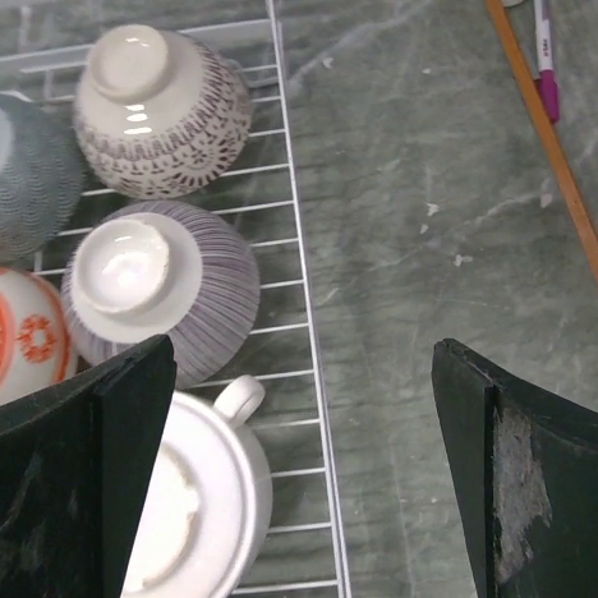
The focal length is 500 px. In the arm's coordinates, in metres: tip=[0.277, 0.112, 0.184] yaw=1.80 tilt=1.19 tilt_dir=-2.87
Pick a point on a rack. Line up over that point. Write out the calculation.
Rack: pixel (302, 562)
Spot straight below the gripper: (348, 397)
Error right in the image: about -0.029 m
Error up in the image: about -0.096 m
Image right, in the arm's axes = (cos(yaw), sin(yaw)) = (cos(1.80), sin(1.80)) = (-0.227, 0.974)
Image up, in the arm's axes = (-sin(yaw), cos(yaw)) = (-0.974, -0.227)
Move = error right * image right + error up * image up = -0.029 * (-0.227, 0.974) + (-0.096) * (-0.974, -0.227) = (0.100, -0.006) m
Goal = tip + move = (0.277, 0.112) + (0.100, -0.006) = (0.377, 0.106) m
Distance to move = sqrt(0.100^2 + (-0.006)^2) = 0.100 m
Lined up already (within 0.02 m)? 0.100 >= 0.02, so no
